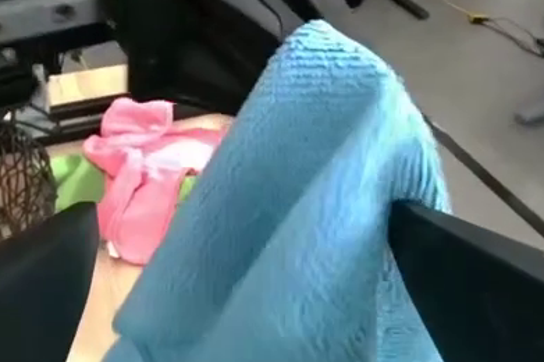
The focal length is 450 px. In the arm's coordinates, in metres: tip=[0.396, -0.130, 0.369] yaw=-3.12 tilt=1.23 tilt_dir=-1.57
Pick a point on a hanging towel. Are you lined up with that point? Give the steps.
Hanging towel: pixel (310, 212)
Going straight down, the gripper lands at: (250, 239)
Offset right in the image ≈ 0.013 m
Offset up in the image ≈ 0.001 m
Image right, in the arm's axes = (cos(yaw), sin(yaw)) = (cos(-3.12), sin(-3.12)) = (-1.000, -0.022)
Image up, in the arm's axes = (-sin(yaw), cos(yaw)) = (0.022, -1.000)
Move = offset right * image right + offset up * image up = 0.013 * (-1.000, -0.022) + 0.001 * (0.022, -1.000) = (-0.013, -0.001) m
Target = tip + move = (0.396, -0.130) + (-0.013, -0.001) = (0.383, -0.131) m
Length of the move = sqrt((-0.013)^2 + (-0.001)^2) = 0.013 m
Lined up (within 0.02 m)? 0.013 < 0.02, so yes
